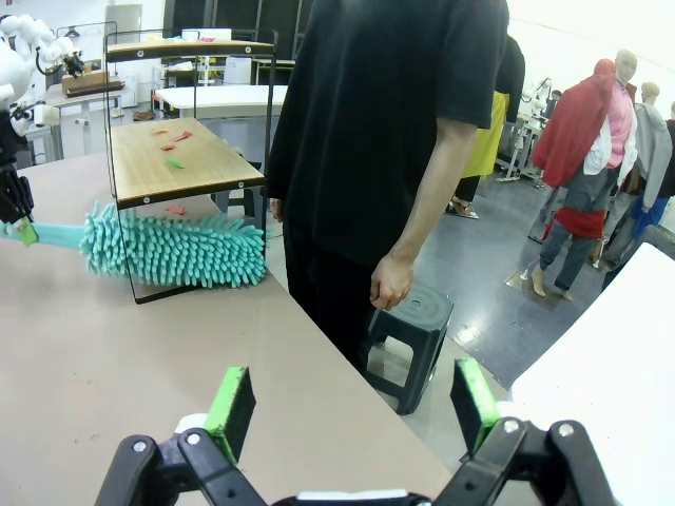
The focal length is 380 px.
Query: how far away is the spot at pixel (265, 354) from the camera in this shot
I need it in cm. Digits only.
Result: 46
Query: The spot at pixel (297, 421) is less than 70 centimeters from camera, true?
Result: yes
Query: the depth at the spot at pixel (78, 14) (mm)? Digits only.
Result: 3803
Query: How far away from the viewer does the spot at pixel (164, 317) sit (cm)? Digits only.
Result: 48
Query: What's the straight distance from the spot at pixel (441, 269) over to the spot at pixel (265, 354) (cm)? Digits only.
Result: 206
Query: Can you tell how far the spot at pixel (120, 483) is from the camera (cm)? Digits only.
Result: 7
